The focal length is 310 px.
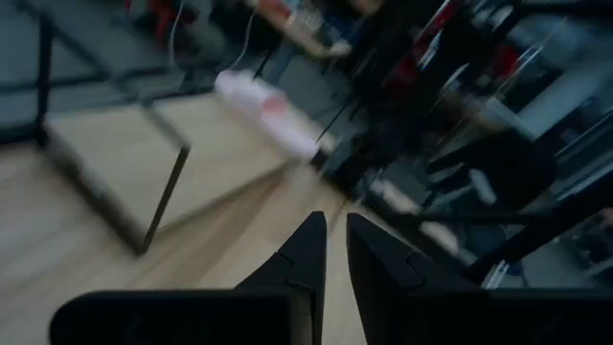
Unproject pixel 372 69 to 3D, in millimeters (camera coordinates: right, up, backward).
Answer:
(793, 1318, -3853)

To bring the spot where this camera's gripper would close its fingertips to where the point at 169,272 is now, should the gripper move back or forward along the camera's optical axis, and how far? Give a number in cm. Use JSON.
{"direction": "forward", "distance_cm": 25.8}

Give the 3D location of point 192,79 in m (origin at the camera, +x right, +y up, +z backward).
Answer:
(-0.893, 0.745, -2.389)

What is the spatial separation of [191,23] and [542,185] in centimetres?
290.4

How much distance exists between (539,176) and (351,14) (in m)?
3.29

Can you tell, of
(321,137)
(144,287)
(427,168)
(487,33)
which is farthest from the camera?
(427,168)

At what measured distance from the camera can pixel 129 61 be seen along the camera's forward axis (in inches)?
82.73

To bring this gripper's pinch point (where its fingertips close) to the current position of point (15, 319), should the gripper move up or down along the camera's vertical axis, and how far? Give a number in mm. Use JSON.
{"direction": "down", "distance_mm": 106}

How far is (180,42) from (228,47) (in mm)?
400

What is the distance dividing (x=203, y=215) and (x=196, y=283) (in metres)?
0.11

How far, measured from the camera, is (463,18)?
0.53 m

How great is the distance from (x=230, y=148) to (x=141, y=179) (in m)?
0.17

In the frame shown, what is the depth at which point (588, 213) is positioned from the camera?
0.57 metres

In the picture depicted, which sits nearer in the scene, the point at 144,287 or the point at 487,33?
the point at 144,287

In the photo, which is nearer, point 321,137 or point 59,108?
point 321,137

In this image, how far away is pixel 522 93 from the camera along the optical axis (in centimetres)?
430.2

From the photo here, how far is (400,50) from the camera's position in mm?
3733

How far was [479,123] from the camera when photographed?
2267 mm

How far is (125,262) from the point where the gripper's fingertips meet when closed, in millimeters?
333

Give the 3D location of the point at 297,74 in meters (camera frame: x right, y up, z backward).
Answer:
(-0.128, 1.166, -3.575)

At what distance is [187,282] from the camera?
0.37 m

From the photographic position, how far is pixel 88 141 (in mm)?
377

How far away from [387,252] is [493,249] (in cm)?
73.0

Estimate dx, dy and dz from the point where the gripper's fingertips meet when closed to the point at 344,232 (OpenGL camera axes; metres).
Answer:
(0.061, -0.093, -0.502)

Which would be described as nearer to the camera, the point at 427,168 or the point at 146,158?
the point at 146,158

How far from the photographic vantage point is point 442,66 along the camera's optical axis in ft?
1.86

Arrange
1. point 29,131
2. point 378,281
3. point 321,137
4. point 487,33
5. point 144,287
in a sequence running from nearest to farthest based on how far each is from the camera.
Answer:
point 378,281, point 144,287, point 29,131, point 487,33, point 321,137
